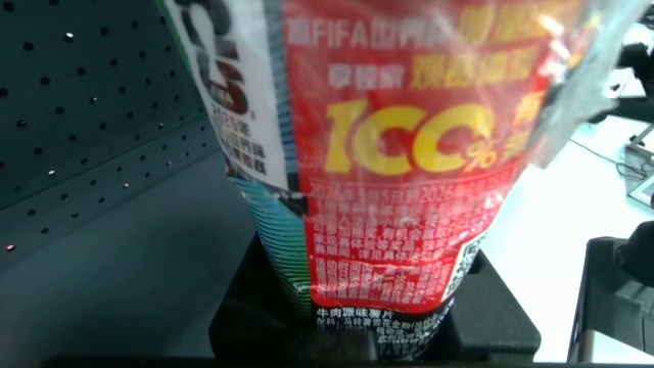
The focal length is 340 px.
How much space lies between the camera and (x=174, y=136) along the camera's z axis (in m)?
0.344

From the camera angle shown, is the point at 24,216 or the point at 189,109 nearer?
the point at 24,216

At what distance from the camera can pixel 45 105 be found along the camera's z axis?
23.8cm

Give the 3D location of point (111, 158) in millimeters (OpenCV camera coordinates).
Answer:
(-194, -27, 299)

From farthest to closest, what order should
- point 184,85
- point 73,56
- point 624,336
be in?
1. point 624,336
2. point 184,85
3. point 73,56

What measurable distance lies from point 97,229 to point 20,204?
60 mm

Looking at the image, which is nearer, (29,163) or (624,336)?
(29,163)

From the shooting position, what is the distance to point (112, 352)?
9.18 inches

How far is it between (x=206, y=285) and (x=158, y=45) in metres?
0.212

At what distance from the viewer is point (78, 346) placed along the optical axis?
9.04 inches

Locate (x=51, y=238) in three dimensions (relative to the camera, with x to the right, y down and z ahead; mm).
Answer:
(-233, 42, 280)

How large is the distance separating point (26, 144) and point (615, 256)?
0.727m

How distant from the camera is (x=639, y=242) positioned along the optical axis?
47.7 centimetres

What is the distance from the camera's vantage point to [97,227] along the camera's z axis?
30.1 cm

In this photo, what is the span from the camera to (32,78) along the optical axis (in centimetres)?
22.4

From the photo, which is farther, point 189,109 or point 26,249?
point 189,109

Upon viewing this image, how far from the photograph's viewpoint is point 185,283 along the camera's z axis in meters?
0.280

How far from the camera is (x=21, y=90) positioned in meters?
0.222

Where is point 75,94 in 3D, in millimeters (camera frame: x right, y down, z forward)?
(-192, -71, 252)

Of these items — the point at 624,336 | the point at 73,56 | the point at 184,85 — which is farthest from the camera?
the point at 624,336

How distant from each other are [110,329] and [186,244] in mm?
88

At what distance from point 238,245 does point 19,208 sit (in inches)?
6.60

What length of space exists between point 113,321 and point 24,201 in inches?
4.49
